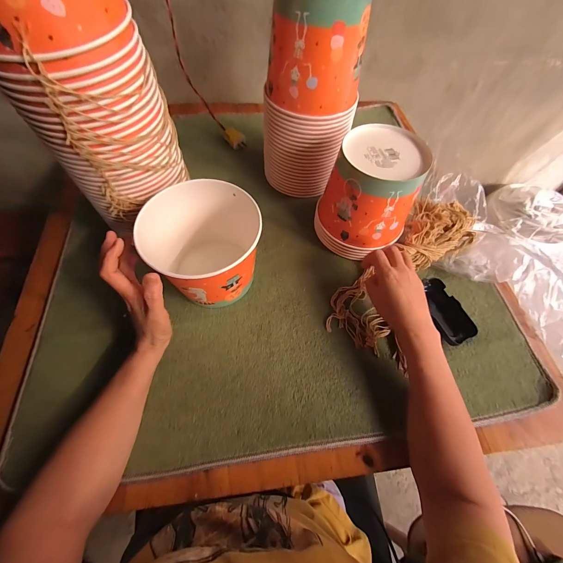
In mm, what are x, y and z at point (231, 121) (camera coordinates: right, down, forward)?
(-126, -401, 675)

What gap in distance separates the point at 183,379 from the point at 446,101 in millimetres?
1036

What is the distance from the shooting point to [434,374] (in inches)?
13.22

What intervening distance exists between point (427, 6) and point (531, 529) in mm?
1187

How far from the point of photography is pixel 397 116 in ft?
2.336

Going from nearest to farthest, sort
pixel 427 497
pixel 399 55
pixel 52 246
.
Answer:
pixel 427 497 → pixel 52 246 → pixel 399 55

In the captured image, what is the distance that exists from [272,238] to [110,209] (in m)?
0.266

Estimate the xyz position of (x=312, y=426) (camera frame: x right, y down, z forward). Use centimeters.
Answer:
(4.3, 19.9, 36.8)

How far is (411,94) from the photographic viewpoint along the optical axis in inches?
30.84

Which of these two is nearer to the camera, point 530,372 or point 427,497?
point 427,497

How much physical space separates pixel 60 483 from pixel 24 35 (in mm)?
430

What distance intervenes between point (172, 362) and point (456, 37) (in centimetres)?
99.9

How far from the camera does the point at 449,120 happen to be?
34.25 inches

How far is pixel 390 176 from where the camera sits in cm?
38.1

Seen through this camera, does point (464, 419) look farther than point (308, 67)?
No

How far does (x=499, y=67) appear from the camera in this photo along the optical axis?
75.0cm

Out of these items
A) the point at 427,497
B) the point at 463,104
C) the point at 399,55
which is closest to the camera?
the point at 427,497

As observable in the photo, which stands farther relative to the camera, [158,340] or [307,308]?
[307,308]

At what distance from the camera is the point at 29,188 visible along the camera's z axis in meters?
0.949

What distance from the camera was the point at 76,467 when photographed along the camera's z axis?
296 mm

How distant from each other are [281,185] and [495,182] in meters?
1.086

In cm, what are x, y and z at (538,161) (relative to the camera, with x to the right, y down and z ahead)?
(100.7, -47.2, 105.4)

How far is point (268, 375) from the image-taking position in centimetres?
39.8
